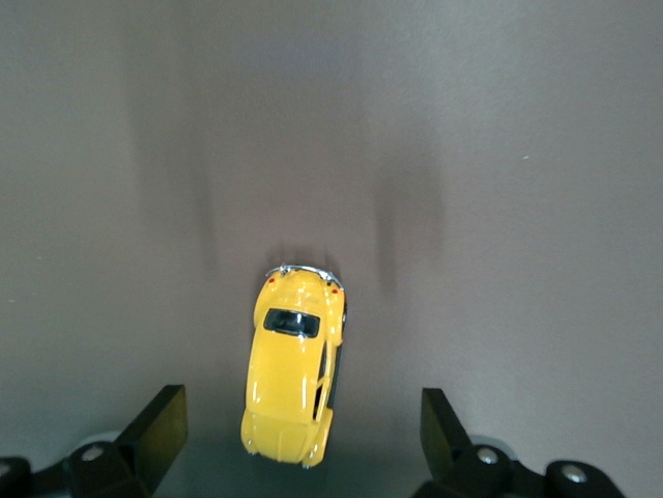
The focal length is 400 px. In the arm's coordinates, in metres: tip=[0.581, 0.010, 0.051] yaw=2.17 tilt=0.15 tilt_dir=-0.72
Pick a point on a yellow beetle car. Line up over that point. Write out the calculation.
Yellow beetle car: at (300, 305)
Spot straight below the gripper: (315, 376)
Gap right in the image ≈ -0.007 m
Gap up in the image ≈ 0.032 m
Image right, in the arm's axes = (cos(yaw), sin(yaw)) = (cos(2.17), sin(2.17)) = (-0.564, 0.826)
Image up, in the arm's axes = (-sin(yaw), cos(yaw)) = (-0.826, -0.564)
Move = gap right × image right + gap up × image up = -0.007 × (-0.564, 0.826) + 0.032 × (-0.826, -0.564) = (-0.022, -0.024) m
Goal = tip + move = (0.581, 0.010) + (-0.022, -0.024) = (0.559, -0.014) m
Length of the move = √((-0.022)² + (-0.024)²) = 0.033 m
Lined up to begin with (within 0.02 m)? 0.033 ≥ 0.02, so no
